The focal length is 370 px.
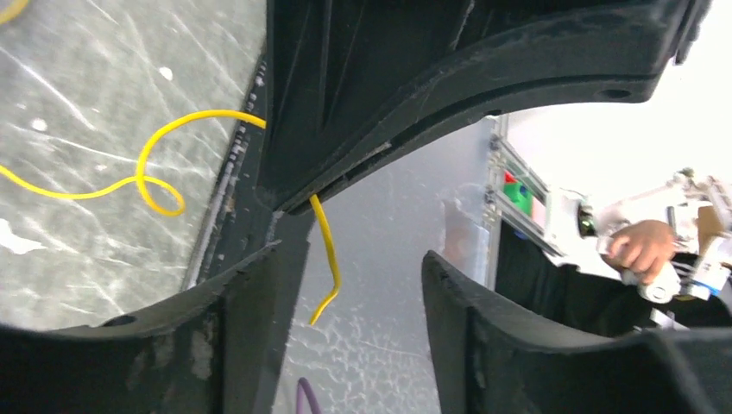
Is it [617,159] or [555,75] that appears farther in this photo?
[617,159]

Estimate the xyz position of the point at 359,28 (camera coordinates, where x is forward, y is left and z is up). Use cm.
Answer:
(10.4, 0.2, 5.1)

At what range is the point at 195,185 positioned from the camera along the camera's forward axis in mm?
346

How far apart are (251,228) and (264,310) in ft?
0.880

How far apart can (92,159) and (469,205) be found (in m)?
0.577

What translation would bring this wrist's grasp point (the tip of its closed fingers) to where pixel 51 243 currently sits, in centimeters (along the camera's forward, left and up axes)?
(12.1, 22.4, -0.8)

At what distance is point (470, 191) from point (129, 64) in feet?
1.850

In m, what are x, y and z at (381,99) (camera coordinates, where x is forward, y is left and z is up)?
(0.101, -0.005, 0.030)

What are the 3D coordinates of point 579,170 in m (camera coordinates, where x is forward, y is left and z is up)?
(1.640, -0.951, 0.173)

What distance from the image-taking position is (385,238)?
0.524 metres

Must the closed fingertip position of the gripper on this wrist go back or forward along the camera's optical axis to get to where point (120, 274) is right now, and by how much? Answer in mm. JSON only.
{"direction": "forward", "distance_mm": 150}

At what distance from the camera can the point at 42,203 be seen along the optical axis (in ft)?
0.878

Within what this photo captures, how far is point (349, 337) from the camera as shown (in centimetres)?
46.2

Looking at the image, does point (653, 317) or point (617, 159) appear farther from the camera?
point (617, 159)

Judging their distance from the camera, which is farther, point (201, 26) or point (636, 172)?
point (636, 172)

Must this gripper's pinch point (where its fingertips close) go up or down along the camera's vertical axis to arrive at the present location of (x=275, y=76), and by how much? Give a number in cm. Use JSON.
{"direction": "up", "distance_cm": 5.9}

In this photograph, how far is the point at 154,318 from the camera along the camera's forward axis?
0.077 metres

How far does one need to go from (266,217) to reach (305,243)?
5.6 cm

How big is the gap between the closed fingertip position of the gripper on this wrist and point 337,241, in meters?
0.312

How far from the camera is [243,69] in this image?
0.390 metres

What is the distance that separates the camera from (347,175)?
0.409 feet

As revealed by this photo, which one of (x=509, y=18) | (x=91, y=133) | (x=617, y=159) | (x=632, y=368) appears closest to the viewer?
(x=632, y=368)

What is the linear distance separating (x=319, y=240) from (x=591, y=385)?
40.3 cm

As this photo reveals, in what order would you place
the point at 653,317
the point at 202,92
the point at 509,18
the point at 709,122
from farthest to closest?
the point at 709,122 → the point at 653,317 → the point at 202,92 → the point at 509,18

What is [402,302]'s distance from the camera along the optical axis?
0.542 meters

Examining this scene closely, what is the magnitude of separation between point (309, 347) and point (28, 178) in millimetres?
296

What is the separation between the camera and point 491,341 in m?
0.069
